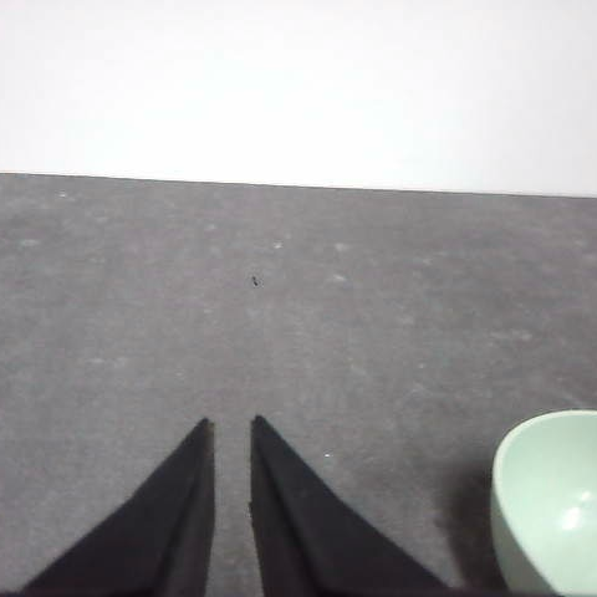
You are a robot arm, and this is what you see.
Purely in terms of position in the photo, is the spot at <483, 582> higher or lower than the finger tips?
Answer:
In the photo, the spot at <483, 582> appears lower than the finger tips.
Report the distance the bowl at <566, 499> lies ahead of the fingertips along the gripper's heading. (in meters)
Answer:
Something like 0.112 m.
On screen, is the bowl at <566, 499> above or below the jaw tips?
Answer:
The bowl at <566, 499> appears below the jaw tips in the picture.
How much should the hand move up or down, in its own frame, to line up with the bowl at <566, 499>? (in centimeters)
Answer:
Move 11.1 cm down.
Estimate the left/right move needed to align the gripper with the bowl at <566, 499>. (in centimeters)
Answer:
Just about 15.6 cm to the right.
